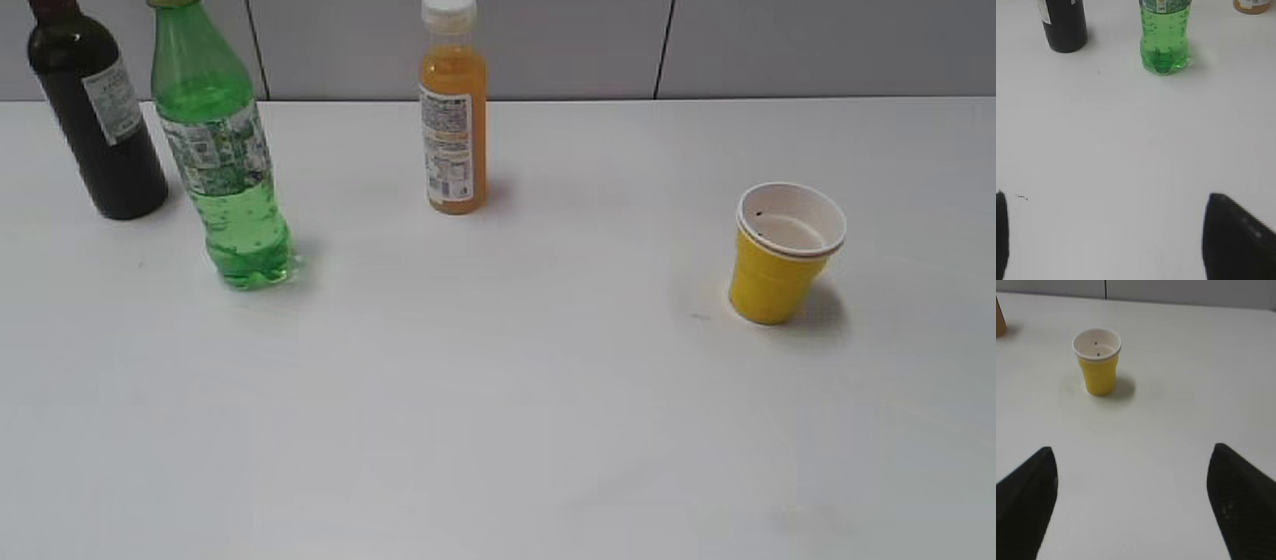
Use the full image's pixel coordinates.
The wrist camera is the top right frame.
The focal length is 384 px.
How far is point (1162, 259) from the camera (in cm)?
33.9
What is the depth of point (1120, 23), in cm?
58.6
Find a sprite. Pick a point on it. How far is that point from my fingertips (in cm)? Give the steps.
Where the fingertips would meet: pixel (1104, 223), depth ≈ 12.0 cm
Sprite: pixel (1164, 13), depth ≈ 42.3 cm
Forward = object depth − fingertip depth = 42.3 − 12.0 = 30.3 cm
Right of the fingertips ≈ 7.1 cm
Down from the fingertips ≈ -15.0 cm
Straight-line distance = √(forward² + right² + down²) = √(30.3² + 7.1² + (-15.0)²) = 34.5 cm
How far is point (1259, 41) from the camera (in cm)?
51.7
